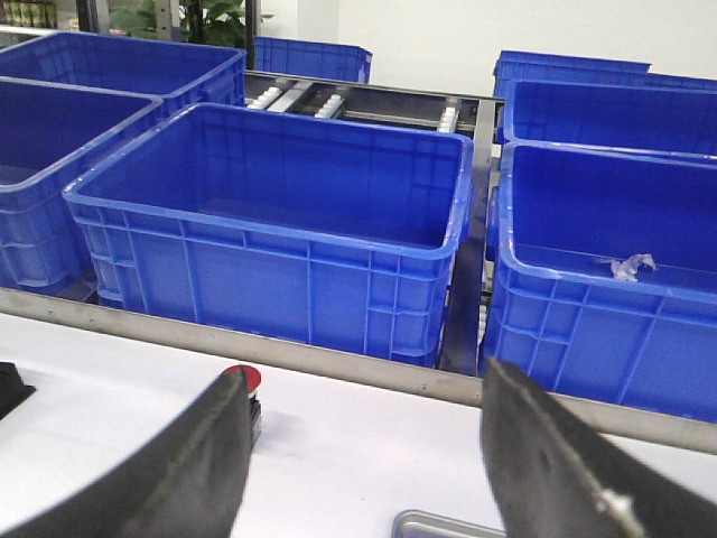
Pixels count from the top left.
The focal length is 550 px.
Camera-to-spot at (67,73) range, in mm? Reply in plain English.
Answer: The spot at (67,73) appears at a camera distance of 1200 millimetres.
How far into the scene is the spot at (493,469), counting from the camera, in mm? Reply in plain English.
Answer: The camera sees the spot at (493,469) at a depth of 108 millimetres.
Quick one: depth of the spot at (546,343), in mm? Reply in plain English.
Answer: Looking through the camera, the spot at (546,343) is about 547 millimetres away.
